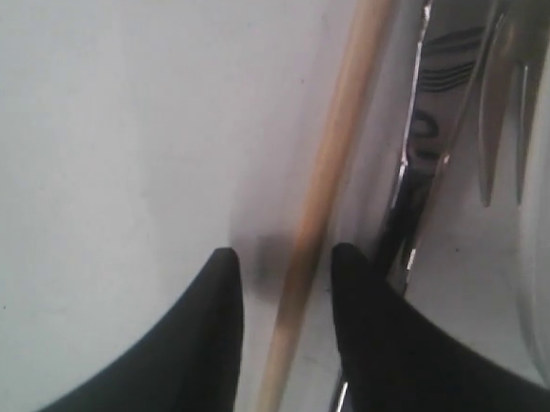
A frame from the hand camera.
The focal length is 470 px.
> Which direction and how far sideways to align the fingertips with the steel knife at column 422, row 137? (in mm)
right: 34 mm
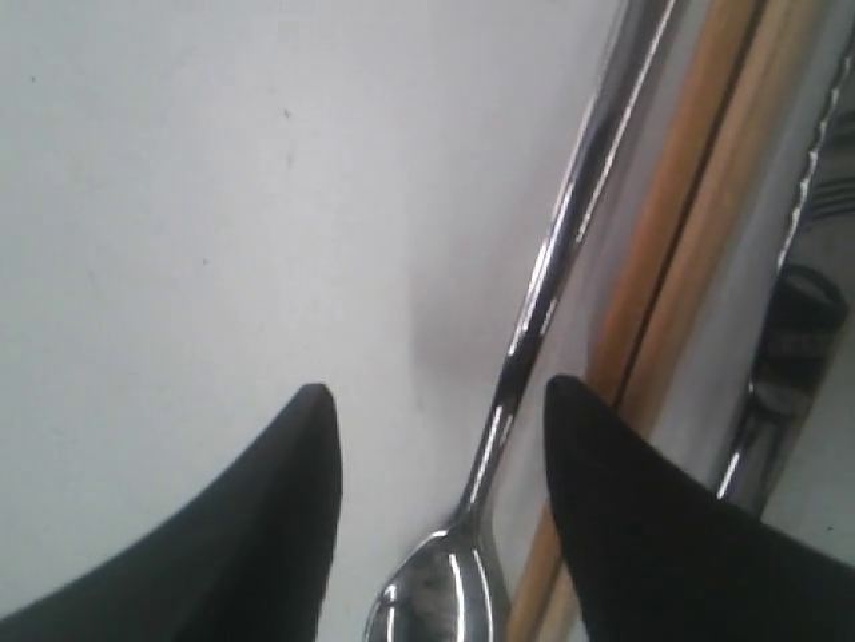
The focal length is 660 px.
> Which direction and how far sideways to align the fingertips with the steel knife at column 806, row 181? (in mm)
right: 63 mm
